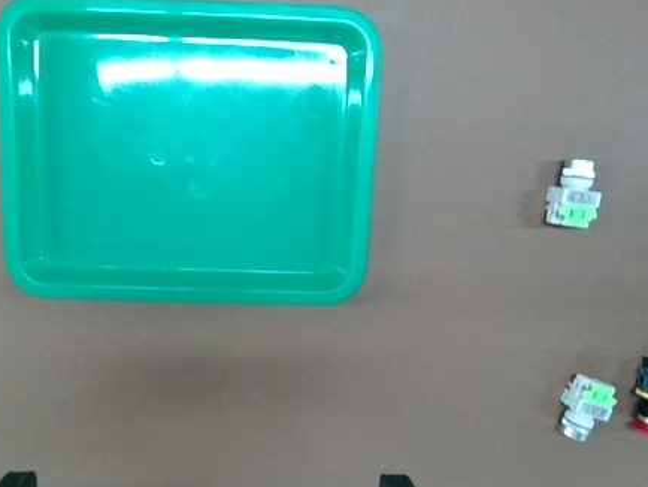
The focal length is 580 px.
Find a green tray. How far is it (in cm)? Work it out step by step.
Position in the image: (187, 141)
Edges: (1, 144), (374, 158)
Apparent size = √((374 − 1)² + (158 − 144)²) = 373 px
Actual size ≈ 33.0 cm
Depth = focal length × actual size ÷ apparent size = 580 × 33.0 ÷ 373 = 51.3 cm
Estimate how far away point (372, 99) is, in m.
0.51
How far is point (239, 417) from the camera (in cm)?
59.3
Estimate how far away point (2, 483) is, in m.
0.14
